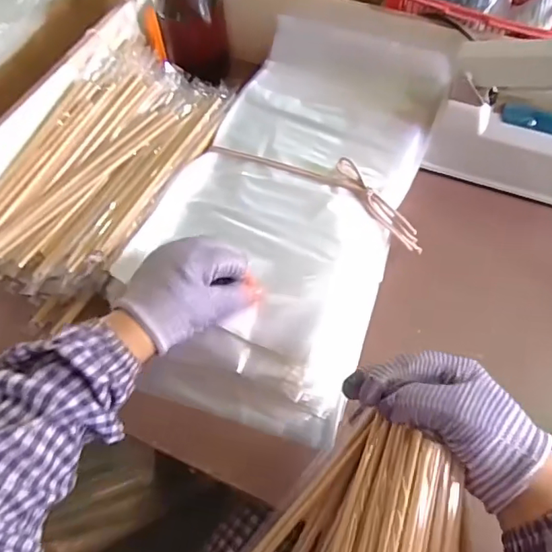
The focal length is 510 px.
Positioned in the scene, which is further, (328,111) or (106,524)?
(106,524)

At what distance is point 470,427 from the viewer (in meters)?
0.293

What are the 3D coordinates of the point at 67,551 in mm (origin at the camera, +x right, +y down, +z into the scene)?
(-331, 438, 791)

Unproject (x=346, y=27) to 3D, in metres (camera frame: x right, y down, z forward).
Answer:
(0.081, -0.285, 0.596)

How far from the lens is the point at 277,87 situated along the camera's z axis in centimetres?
60.2

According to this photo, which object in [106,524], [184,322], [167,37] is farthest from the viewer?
[106,524]

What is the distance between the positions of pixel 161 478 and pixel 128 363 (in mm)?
517

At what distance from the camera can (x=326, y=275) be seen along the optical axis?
0.471m

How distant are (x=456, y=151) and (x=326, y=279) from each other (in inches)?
8.42

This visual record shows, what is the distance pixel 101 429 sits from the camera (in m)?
0.357

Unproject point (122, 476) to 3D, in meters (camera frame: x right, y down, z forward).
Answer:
(-0.249, 0.325, 0.811)

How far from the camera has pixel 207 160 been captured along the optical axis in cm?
55.0

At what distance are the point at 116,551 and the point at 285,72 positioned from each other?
758mm

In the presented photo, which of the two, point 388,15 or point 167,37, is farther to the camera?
point 167,37

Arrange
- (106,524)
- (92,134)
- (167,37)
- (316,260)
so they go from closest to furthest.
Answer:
(316,260) < (92,134) < (167,37) < (106,524)

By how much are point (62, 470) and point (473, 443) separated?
0.272 metres

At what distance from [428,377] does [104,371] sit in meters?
0.223

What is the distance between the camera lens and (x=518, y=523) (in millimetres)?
295

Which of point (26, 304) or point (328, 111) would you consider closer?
point (26, 304)

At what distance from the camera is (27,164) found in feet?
1.703

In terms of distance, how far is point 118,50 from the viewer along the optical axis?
59.3 centimetres

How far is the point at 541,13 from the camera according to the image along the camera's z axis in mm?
574

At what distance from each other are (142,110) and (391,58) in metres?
0.288
